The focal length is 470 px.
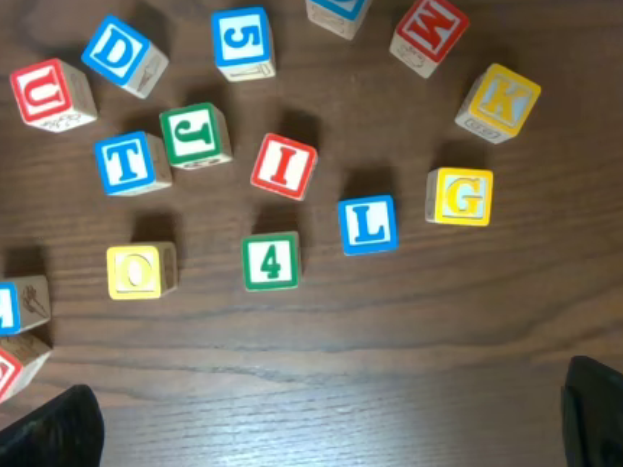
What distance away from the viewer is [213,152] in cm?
26.2

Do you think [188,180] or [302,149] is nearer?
[302,149]

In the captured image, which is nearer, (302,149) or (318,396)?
(302,149)

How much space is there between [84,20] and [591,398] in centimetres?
32.6

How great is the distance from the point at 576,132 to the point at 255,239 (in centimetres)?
20.3

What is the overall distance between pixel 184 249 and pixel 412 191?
0.481 feet

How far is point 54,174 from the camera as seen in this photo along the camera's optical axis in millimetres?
298

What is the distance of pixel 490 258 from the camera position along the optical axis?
0.288m

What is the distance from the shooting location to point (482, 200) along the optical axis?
0.838 feet

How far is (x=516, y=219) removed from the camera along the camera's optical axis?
0.938ft

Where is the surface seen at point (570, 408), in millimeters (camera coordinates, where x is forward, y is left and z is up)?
(92, -52, -35)

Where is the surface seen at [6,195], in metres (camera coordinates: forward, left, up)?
(0.300, 0.195, 0.024)

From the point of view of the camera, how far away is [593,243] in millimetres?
284

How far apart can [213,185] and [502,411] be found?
0.755 feet

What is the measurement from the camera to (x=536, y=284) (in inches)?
11.30

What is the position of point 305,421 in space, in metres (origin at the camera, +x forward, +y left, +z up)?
(0.297, 0.004, -0.120)

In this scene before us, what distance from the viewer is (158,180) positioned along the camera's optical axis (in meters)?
0.267

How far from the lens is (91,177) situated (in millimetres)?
297

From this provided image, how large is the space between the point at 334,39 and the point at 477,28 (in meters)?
0.087

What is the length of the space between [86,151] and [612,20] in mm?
332

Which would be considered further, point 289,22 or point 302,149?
point 289,22
